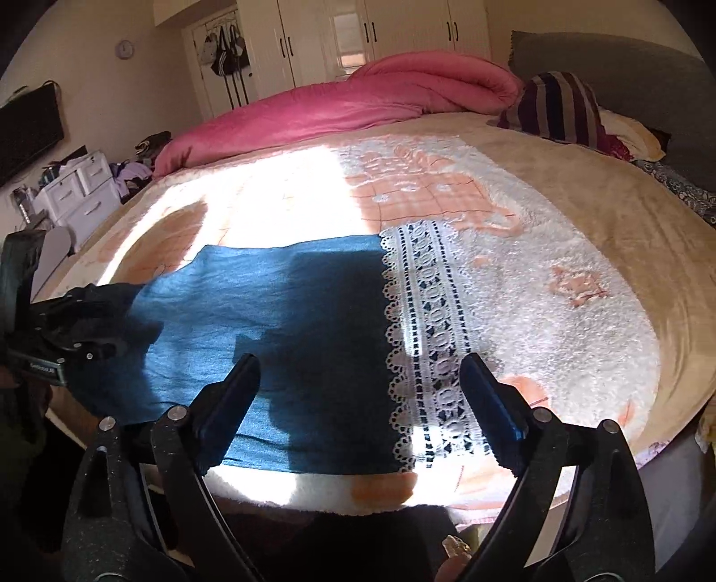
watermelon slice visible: no
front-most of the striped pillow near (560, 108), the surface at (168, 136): the striped pillow near (560, 108)
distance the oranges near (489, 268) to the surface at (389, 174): not in view
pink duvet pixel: (358, 108)
